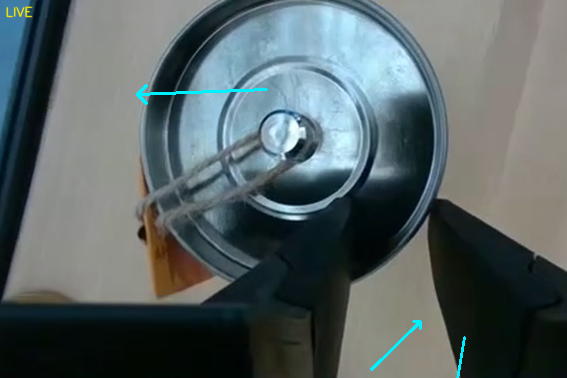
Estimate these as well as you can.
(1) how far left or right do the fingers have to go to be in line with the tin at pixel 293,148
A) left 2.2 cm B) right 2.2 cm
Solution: A)
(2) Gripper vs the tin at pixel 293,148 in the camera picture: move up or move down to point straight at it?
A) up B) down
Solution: A)
